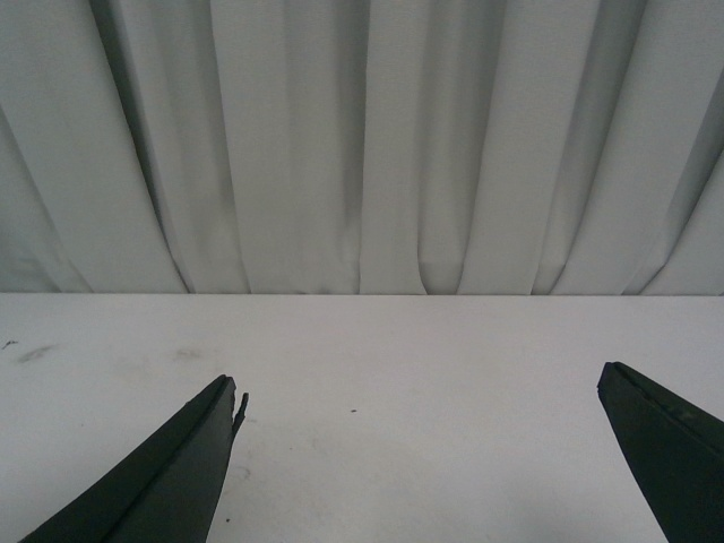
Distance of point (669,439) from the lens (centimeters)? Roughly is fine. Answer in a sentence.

From the viewpoint of this photo, point (669,439) is 8 centimeters away.

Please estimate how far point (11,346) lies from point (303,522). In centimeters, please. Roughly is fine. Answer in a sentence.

In the real scene, point (11,346) and point (303,522) are separated by 43 centimeters, point to point.

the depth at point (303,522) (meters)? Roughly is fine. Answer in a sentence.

The camera is separated from point (303,522) by 0.34 meters.

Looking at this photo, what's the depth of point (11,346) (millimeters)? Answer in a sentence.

The range from the camera to point (11,346) is 529 millimeters.

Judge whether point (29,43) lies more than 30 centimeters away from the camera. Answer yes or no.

yes

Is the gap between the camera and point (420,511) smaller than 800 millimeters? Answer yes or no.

yes

